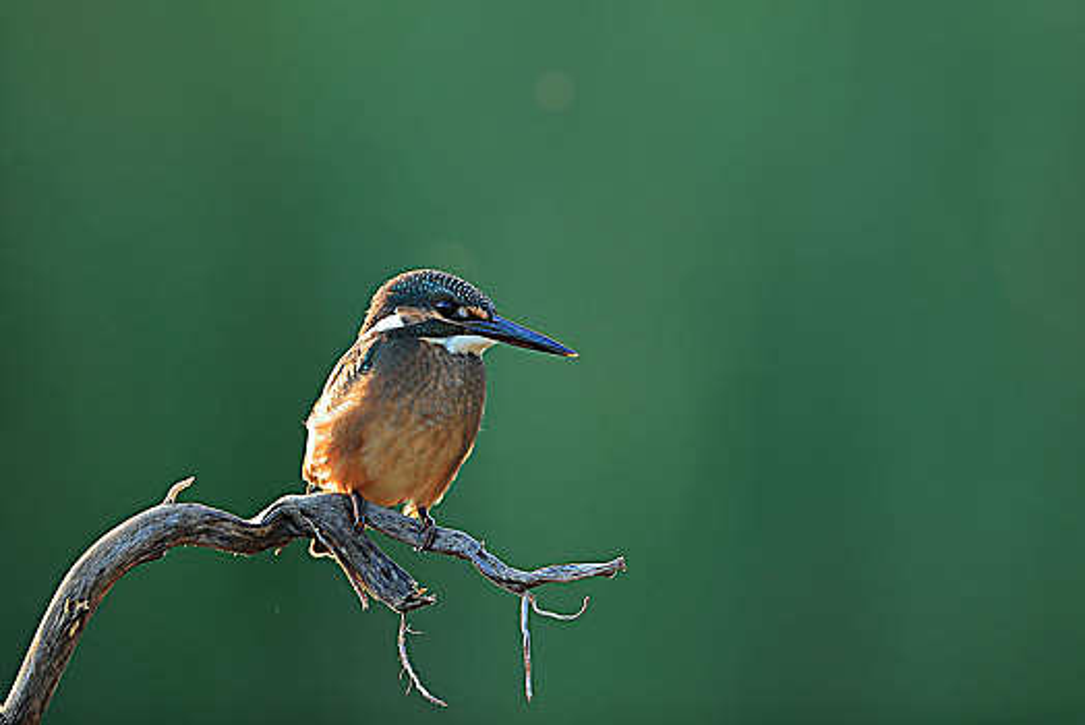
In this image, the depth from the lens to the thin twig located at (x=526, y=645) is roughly 55.4 centimetres.
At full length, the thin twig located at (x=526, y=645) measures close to 3.4 centimetres.
